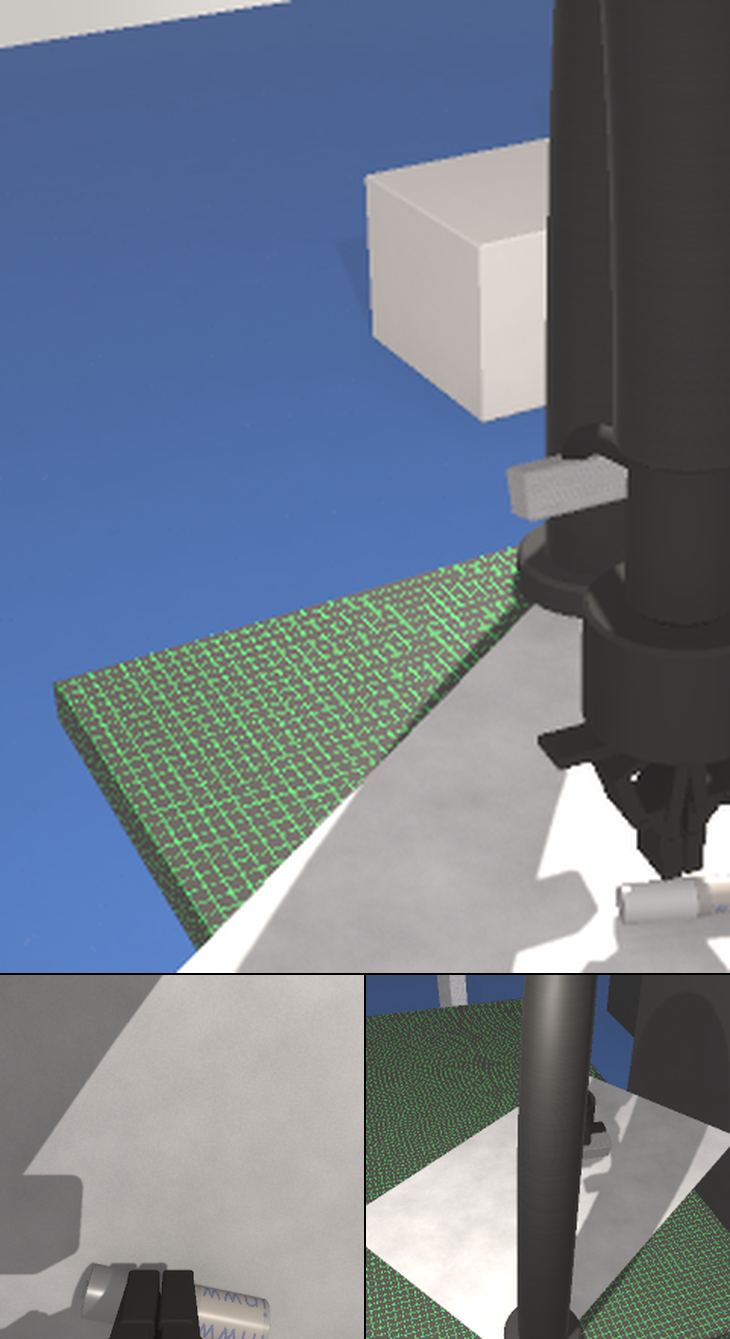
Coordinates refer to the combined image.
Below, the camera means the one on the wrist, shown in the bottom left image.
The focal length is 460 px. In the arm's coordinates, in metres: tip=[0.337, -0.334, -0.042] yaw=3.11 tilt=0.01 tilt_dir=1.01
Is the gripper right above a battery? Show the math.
Battery: at (214, 1306)
Spot straight below the gripper: (166, 1260)
Error right in the picture: about 0.017 m
Error up in the picture: about -0.008 m
Picture right, in the arm's axes = (cos(yaw), sin(yaw)) = (cos(3.11), sin(3.11)) = (-1.000, 0.032)
Picture up, in the arm's axes = (-sin(yaw), cos(yaw)) = (-0.032, -1.000)
Move = error right * picture right + error up * picture up = 0.017 * (-1.000, 0.032) + (-0.008) * (-0.032, -1.000) = (-0.017, 0.009) m
New position = tip + move = (0.337, -0.334) + (-0.017, 0.009) = (0.320, -0.325) m
Length of the move = sqrt((-0.017)^2 + 0.009^2) = 0.019 m
Lined up (within 0.02 m)? 0.019 < 0.02, so yes
